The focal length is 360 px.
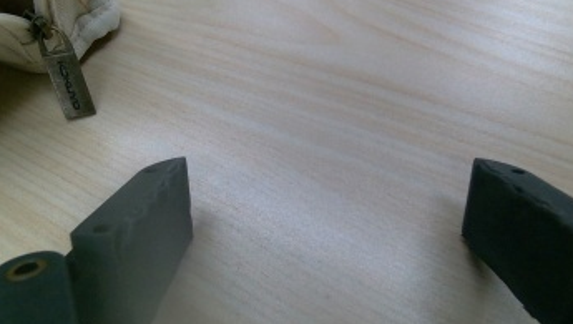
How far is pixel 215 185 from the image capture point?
0.145m

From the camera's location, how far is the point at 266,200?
14.1cm

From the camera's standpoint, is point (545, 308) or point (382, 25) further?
point (382, 25)

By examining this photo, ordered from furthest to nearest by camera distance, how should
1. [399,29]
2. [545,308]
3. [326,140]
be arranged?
[399,29], [326,140], [545,308]

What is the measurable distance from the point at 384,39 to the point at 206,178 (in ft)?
0.356

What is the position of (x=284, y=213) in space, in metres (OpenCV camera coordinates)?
(-0.001, 0.019, 0.137)

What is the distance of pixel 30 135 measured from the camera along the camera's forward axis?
0.537ft

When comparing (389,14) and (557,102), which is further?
(389,14)

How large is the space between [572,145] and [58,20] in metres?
0.219

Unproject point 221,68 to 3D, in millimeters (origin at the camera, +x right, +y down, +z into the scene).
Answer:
(-31, -45, 174)

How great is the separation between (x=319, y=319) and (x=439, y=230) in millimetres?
53

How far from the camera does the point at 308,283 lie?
0.125 m

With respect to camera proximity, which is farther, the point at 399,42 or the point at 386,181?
the point at 399,42

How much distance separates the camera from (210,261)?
131 millimetres

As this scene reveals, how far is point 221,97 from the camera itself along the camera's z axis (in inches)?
6.52

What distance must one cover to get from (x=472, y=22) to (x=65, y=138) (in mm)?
201

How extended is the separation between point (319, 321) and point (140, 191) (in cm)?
7.5

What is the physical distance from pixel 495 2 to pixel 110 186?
0.206 metres

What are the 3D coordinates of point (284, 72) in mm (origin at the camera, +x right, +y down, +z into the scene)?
(-1, -42, 170)

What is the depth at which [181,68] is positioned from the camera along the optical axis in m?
0.176

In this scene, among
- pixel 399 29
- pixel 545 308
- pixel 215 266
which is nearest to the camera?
pixel 545 308

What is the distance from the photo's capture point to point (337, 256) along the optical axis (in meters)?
0.128

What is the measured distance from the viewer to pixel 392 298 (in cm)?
12.1
